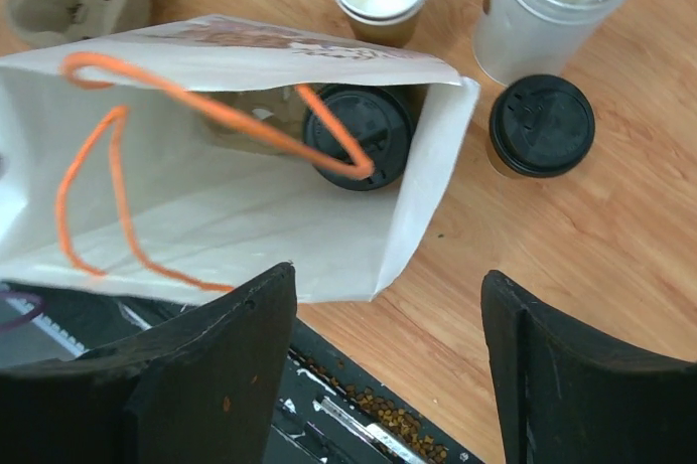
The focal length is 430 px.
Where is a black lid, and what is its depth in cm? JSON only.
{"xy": [541, 119], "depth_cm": 35.8}
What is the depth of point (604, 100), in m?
0.465
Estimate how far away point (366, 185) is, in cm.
32.7
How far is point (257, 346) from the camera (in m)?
0.110
